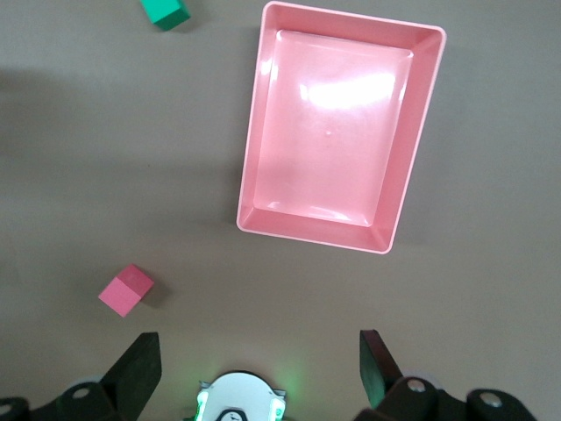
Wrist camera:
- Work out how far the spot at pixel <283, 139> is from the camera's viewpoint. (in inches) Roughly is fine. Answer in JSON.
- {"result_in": 23}
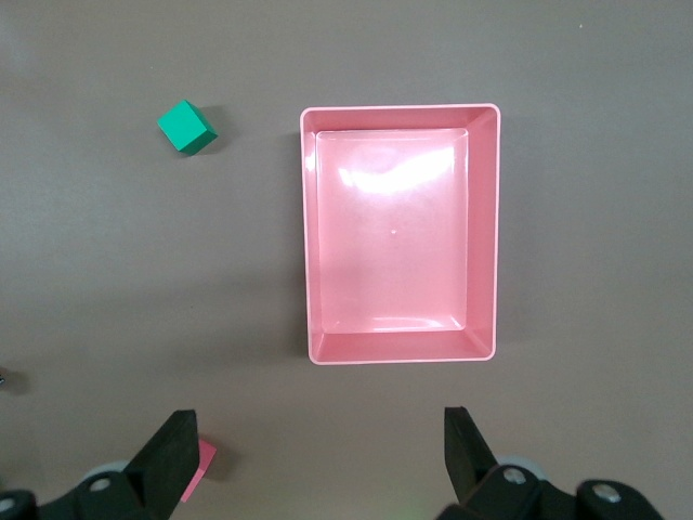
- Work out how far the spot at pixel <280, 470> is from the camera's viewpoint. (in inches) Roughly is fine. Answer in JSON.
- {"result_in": 27}
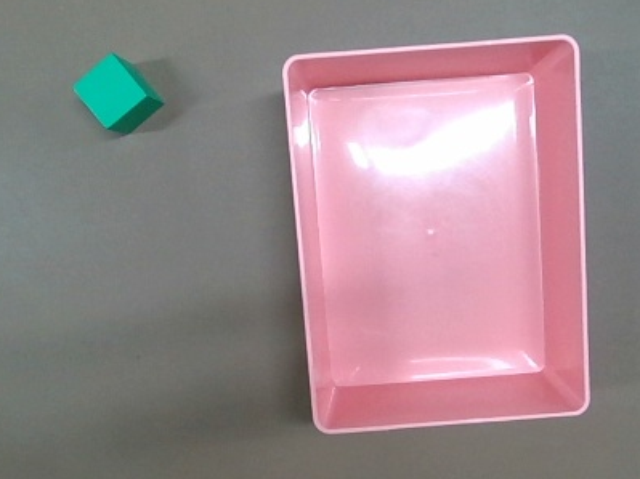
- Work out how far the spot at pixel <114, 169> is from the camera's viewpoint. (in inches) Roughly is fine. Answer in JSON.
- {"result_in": 25}
